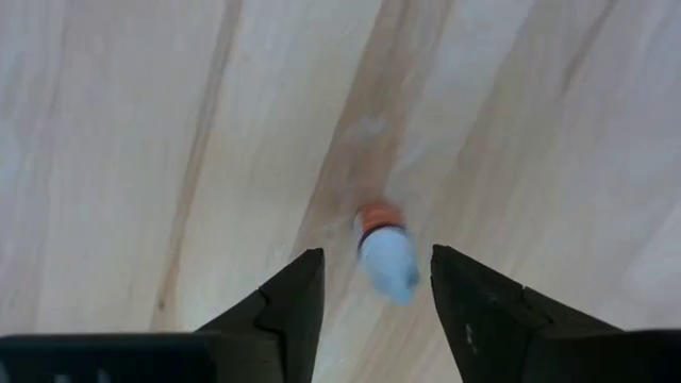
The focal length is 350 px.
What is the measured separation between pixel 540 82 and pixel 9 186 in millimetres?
196

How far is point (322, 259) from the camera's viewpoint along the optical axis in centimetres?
9.8

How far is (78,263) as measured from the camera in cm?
13.6

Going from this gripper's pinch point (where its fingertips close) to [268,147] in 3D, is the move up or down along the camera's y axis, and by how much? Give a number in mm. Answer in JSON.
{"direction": "up", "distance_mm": 36}

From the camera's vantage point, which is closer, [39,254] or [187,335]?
[187,335]

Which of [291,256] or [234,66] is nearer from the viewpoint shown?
[234,66]

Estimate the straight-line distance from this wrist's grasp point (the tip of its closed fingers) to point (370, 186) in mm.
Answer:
30

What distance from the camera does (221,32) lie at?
0.112 metres

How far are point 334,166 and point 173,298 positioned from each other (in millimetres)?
87

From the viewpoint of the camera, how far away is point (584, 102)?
4.82 inches

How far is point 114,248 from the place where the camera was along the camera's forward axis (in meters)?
0.135

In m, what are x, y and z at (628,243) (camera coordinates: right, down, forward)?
(0.118, 0.020, 0.141)

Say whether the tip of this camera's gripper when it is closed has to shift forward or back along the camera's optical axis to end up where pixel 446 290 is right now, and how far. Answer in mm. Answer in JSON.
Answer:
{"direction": "back", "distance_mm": 18}

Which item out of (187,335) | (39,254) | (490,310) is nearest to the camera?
(187,335)

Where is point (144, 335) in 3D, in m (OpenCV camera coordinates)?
(-0.021, 0.015, 0.036)

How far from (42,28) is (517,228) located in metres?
0.182

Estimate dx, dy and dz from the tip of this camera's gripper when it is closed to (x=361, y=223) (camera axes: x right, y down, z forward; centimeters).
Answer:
(-0.4, -0.9, 1.3)

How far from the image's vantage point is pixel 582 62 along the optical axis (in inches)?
4.65

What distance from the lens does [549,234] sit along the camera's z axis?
13.8cm

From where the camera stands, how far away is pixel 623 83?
12.1 centimetres

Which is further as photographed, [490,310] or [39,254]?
[39,254]

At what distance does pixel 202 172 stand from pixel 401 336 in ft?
0.355

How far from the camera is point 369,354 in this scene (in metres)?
0.154

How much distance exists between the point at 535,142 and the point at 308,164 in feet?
0.277

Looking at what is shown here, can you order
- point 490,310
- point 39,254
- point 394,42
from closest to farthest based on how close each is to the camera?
point 490,310 → point 394,42 → point 39,254

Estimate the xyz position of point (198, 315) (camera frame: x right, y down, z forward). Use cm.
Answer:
(-6.2, 5.1, 14.5)

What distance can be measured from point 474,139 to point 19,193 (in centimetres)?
16.9
